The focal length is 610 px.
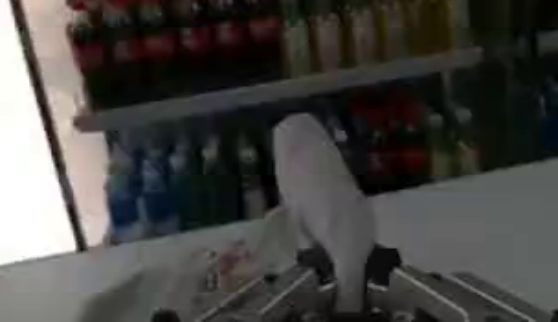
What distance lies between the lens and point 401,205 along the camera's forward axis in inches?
21.71

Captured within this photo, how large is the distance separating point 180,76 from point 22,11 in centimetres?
32.9

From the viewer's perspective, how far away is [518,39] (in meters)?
1.212

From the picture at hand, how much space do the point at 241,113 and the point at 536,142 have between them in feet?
2.310

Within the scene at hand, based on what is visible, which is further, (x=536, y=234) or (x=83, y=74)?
(x=83, y=74)

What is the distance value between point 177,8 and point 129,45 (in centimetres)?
12.3

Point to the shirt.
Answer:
[322,190]

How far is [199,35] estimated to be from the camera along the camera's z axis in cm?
124.6

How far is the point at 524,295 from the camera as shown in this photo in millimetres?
408

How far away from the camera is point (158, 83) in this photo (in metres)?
1.289

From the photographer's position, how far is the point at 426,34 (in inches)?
51.32

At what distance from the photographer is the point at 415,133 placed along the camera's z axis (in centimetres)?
134.5

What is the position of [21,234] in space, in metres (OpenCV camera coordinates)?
(-0.848, 0.238, 2.067)

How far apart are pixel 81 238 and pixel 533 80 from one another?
98.6 cm

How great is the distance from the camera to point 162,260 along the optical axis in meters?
0.530

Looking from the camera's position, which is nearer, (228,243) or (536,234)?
(536,234)

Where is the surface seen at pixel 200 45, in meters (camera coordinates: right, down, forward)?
(-0.160, -0.241, 1.251)

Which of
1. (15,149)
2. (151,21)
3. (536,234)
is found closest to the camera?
(536,234)
